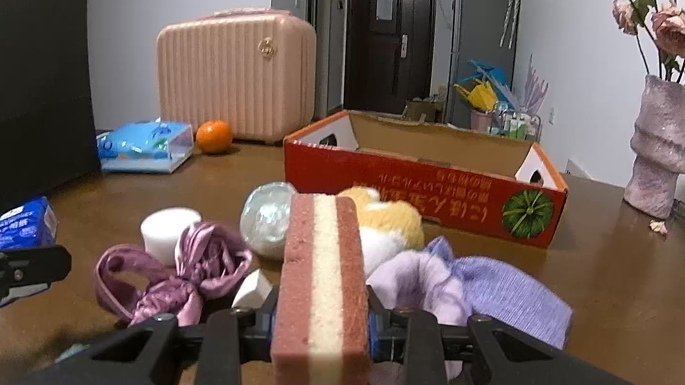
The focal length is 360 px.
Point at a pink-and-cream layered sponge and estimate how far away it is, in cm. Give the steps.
Pixel: (322, 257)
Edge pixels: (279, 292), (367, 292)
Size in the image = 367 - 279 = 88 px
Real size ≈ 2.9 cm
Distance = focal length * real size / size in the image = 360 * 2.9 / 88 = 11.9 cm
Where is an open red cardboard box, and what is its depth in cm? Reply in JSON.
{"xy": [418, 190], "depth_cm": 38.0}
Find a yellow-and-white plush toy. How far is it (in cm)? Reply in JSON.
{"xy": [388, 228], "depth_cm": 27.5}
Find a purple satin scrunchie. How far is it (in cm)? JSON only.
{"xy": [181, 273], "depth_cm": 23.8}
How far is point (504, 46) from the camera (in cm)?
252.7
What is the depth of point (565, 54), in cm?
139.0
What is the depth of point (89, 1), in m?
2.955
